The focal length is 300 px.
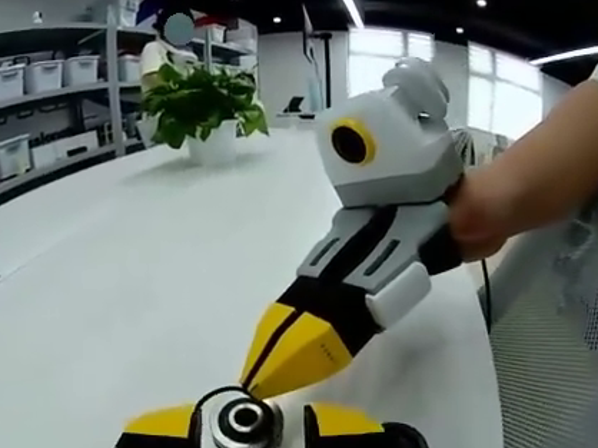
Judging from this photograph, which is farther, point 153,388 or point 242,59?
point 242,59

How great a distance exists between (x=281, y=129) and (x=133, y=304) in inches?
68.63

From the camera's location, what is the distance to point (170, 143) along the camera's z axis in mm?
751

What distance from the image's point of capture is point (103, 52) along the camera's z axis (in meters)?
1.990

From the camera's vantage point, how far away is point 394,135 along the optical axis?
0.145m

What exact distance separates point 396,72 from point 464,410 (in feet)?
0.716

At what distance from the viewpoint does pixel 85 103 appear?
7.002 ft

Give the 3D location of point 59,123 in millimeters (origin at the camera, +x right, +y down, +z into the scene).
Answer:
(-2094, -1016, 1994)

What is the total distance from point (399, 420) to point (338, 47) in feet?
19.206

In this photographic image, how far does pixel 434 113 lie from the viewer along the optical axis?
14.9 cm

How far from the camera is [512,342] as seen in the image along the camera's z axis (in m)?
0.222

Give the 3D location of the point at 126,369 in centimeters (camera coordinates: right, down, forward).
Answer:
(-12.5, 10.4, 17.5)

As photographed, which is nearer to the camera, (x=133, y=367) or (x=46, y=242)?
(x=133, y=367)

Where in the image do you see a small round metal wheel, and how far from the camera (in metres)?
(243, 431), 0.129 metres

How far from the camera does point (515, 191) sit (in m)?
0.165

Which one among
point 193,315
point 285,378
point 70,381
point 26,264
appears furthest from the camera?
point 26,264

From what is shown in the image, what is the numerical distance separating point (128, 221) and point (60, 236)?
125 mm

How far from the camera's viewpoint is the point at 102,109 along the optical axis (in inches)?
91.64
